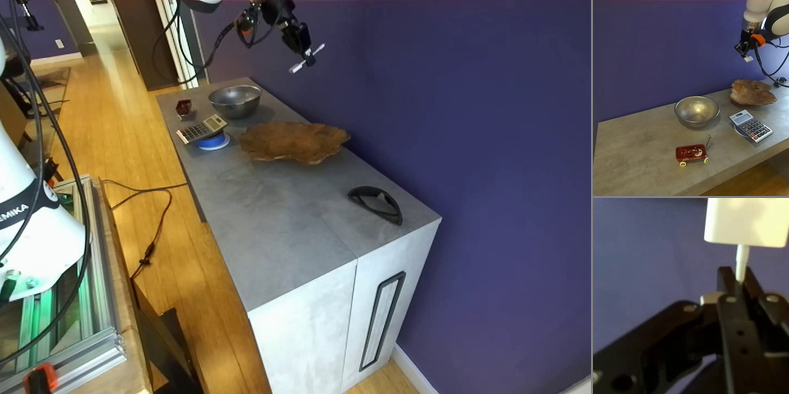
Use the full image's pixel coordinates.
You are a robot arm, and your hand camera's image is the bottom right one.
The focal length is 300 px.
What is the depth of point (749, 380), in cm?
7.5
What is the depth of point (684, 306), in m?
0.120
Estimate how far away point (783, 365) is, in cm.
9.2
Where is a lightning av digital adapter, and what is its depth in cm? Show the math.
Pixel: (751, 215)
Edge pixels: (704, 230), (787, 238)
Span in the image = sqrt((787 - 704)^2 + (238 - 230)^2) = 83 px
Physical span ≈ 3.6 cm
Depth = focal length * physical span / span in the image = 300 * 3.6 / 83 = 13.0 cm
